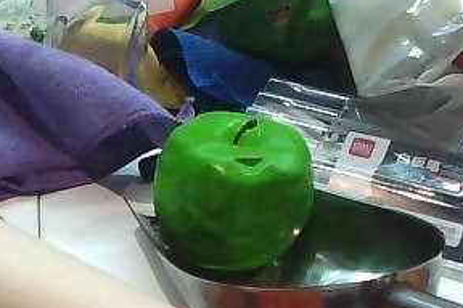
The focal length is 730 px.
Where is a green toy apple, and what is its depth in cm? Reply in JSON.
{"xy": [232, 183], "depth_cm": 33.3}
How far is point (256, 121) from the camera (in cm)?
35.8
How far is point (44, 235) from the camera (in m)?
0.41
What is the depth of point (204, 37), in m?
0.52
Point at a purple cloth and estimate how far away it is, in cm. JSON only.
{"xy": [47, 124], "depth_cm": 44.8}
